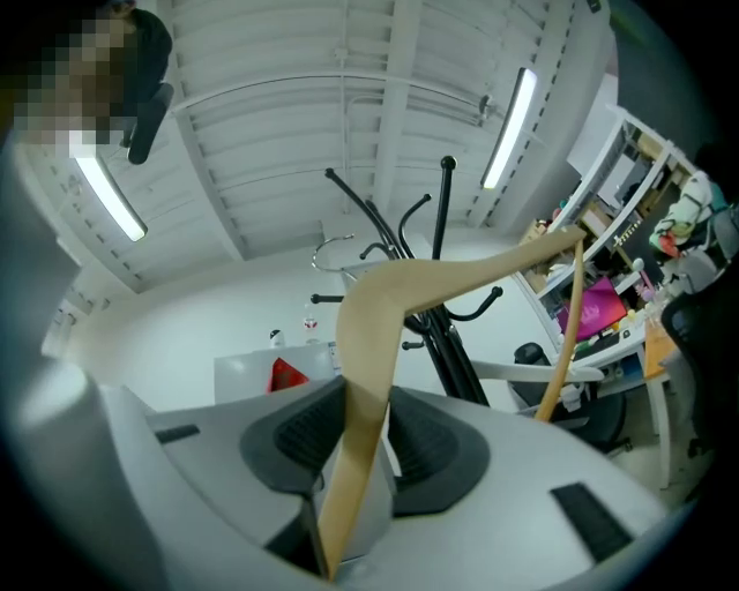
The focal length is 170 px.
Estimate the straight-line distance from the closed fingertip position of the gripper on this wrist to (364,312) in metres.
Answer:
0.04

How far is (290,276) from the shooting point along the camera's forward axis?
58.99 inches

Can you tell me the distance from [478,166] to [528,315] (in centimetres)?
180.2

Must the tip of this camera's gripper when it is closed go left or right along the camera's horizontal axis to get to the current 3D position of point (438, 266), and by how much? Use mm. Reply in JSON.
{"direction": "right", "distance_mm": 59}

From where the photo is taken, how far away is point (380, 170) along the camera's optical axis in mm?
1370

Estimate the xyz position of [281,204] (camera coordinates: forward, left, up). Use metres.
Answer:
(1.450, 0.821, 0.834)

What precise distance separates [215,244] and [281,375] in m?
1.79

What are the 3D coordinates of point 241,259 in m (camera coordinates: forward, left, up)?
(1.564, 1.308, 0.349)

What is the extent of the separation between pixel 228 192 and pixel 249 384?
5.170 feet

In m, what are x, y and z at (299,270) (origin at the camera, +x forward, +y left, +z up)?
(1.541, 0.630, 0.203)

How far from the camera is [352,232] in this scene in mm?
1581

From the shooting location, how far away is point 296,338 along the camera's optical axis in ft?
3.88

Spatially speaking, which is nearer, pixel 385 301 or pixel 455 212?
pixel 385 301

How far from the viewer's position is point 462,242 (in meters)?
1.98

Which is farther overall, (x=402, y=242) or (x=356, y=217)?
(x=356, y=217)

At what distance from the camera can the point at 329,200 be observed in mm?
1587

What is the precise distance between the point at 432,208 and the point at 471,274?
2.31 metres

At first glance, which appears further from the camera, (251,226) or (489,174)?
(251,226)

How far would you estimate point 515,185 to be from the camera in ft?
5.82

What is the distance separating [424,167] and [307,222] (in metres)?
1.35

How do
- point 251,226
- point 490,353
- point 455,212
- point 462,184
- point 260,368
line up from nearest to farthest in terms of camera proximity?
point 260,368, point 490,353, point 251,226, point 462,184, point 455,212

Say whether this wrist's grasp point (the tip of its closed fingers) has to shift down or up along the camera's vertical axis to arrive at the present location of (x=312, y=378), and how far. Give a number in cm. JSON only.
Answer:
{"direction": "down", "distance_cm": 25.4}

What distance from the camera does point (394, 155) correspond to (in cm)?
119.3

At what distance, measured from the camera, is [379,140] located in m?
1.20

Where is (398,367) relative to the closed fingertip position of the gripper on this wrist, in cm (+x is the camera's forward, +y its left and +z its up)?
(84.2, -18.7, -38.1)

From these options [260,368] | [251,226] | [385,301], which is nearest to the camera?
[385,301]

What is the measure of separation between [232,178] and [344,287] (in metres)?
1.34
